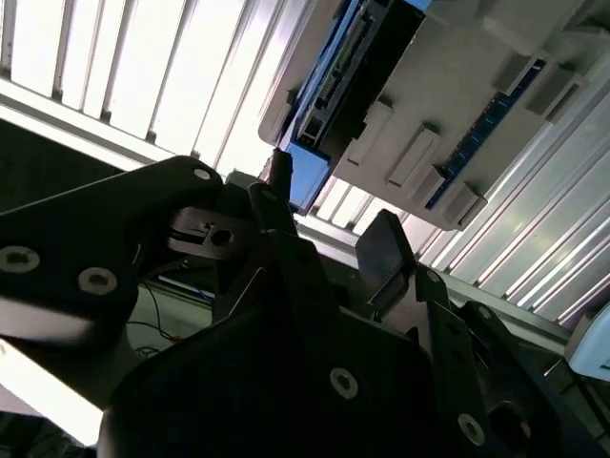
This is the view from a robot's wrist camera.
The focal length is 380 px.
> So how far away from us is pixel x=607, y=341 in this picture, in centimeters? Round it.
39
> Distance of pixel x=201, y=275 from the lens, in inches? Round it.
54
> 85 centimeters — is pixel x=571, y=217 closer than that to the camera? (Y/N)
Y.
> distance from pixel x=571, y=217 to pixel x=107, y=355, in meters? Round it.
0.41
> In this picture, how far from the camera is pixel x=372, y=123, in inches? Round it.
12
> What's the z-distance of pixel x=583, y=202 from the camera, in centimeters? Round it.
35
